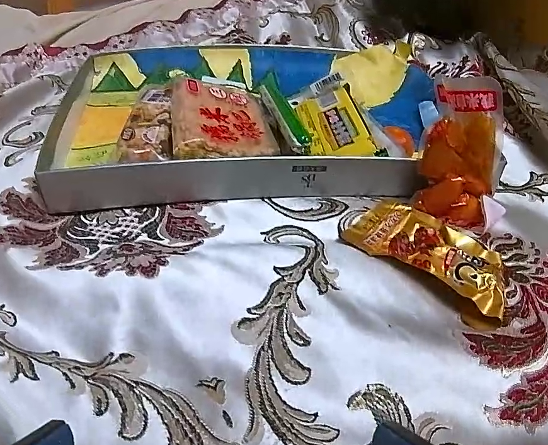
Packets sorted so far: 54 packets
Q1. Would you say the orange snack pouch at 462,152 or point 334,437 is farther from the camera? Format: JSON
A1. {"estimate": "orange snack pouch at 462,152"}

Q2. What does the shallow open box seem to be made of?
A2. Cardboard

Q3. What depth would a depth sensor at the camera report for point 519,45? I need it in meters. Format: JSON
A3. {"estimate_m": 0.537}

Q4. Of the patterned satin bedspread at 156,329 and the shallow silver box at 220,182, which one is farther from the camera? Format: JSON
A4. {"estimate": "shallow silver box"}

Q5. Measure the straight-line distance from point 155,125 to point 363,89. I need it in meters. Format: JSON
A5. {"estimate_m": 0.265}

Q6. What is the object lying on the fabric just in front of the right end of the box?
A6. It is a shiny gold snack packet.

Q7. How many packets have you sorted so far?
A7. I have sorted 54 packets so far.

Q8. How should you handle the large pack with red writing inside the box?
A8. Grip it gently by its sides so that you don't crush what's inside.

